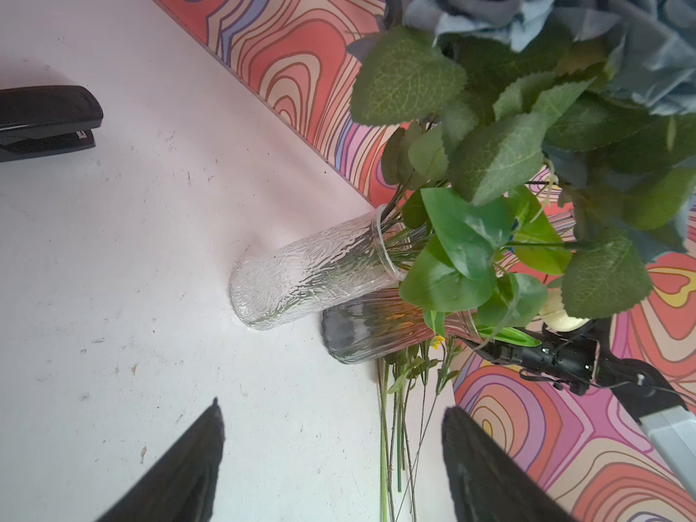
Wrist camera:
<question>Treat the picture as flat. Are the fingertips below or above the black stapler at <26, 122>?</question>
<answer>below</answer>
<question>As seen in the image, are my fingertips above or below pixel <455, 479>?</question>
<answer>above</answer>
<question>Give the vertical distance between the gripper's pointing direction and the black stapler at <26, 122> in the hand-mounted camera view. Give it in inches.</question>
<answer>up: 2.9 inches</answer>
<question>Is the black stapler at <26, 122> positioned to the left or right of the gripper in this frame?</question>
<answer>left</answer>
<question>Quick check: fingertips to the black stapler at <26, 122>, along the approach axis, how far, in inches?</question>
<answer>around 6.3 inches</answer>
